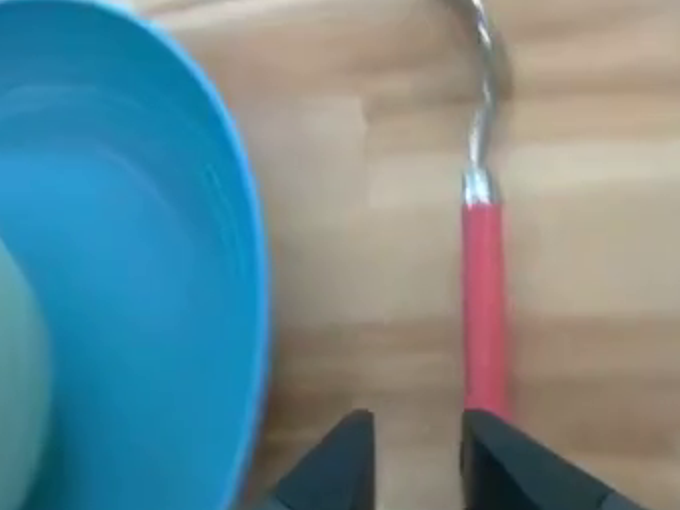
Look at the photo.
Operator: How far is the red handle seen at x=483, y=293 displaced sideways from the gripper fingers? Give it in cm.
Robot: right 2.2
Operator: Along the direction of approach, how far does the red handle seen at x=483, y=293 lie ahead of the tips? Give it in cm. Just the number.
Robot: 7.1
